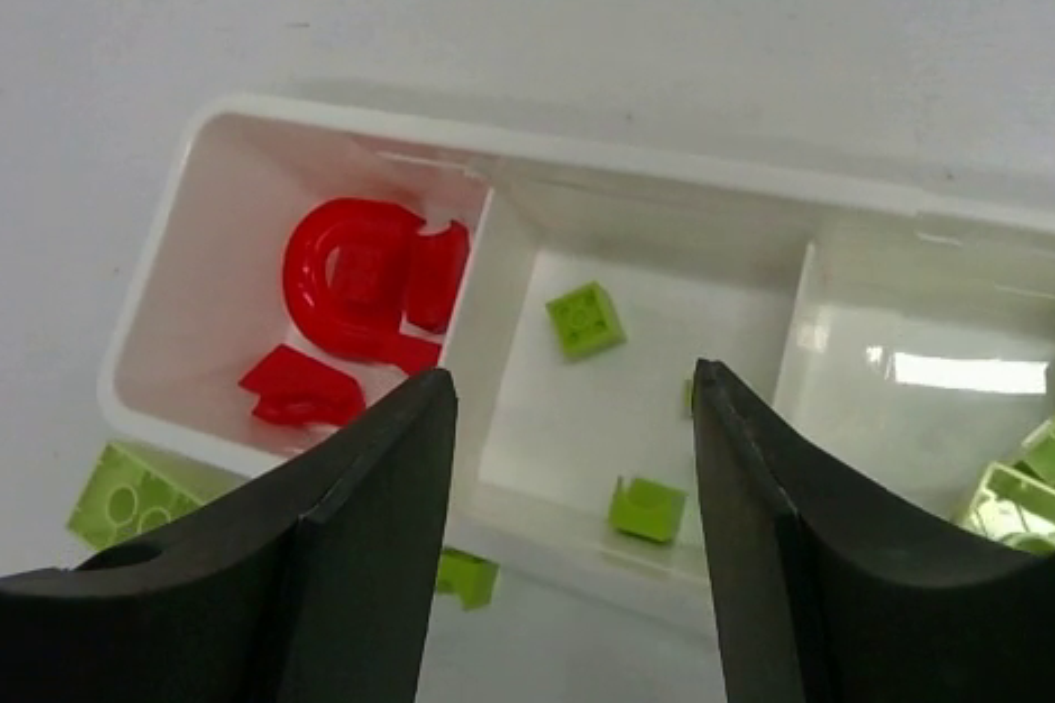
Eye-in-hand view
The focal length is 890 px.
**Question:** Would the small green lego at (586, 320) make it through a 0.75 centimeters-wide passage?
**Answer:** Nope.

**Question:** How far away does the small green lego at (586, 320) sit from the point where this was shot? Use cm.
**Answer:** Roughly 24.8 centimeters.

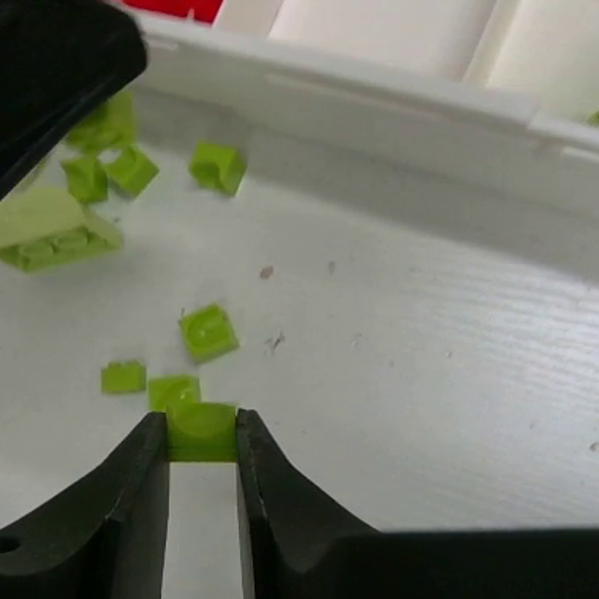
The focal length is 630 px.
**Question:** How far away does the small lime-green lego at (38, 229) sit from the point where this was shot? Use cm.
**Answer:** Roughly 23.5 centimeters.

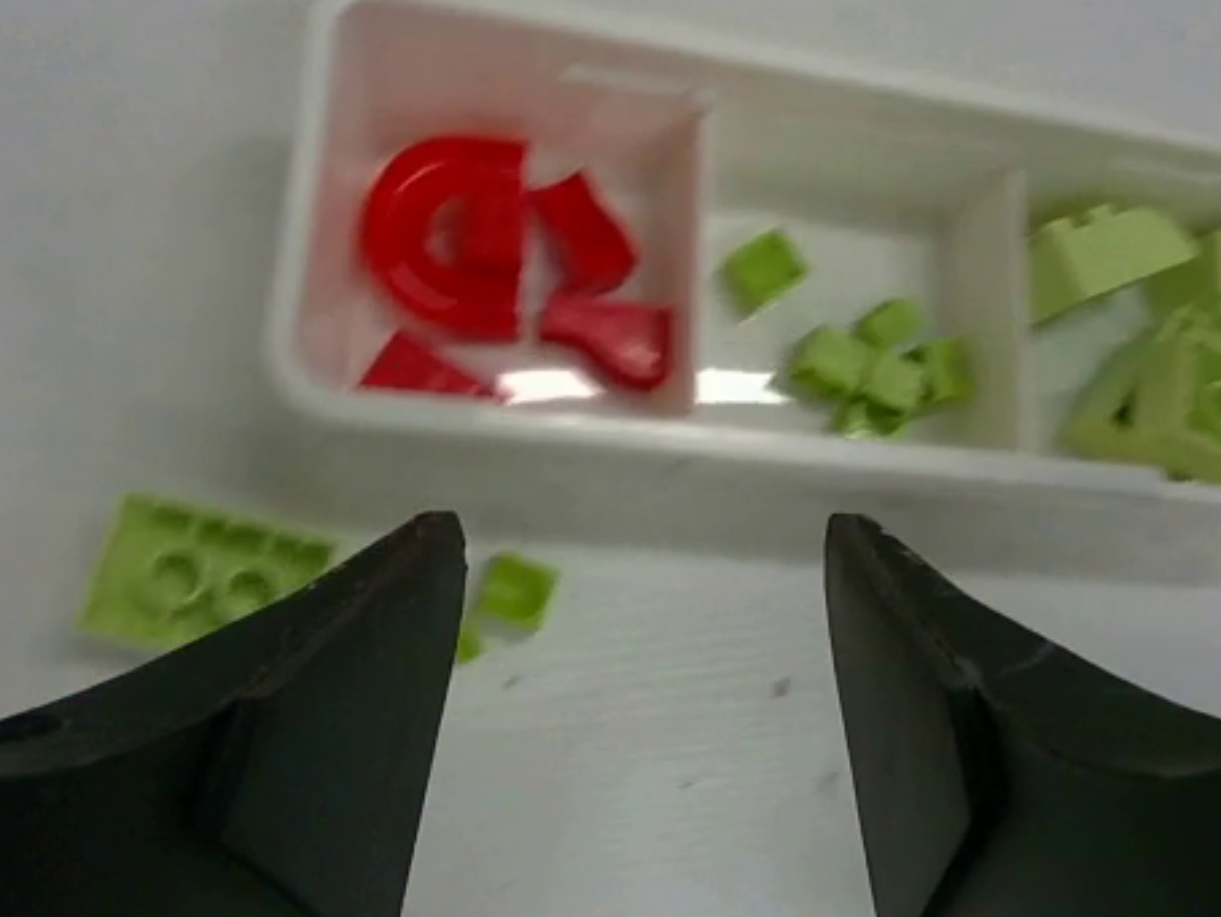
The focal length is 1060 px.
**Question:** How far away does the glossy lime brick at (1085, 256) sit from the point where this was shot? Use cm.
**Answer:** Roughly 28.9 centimeters.

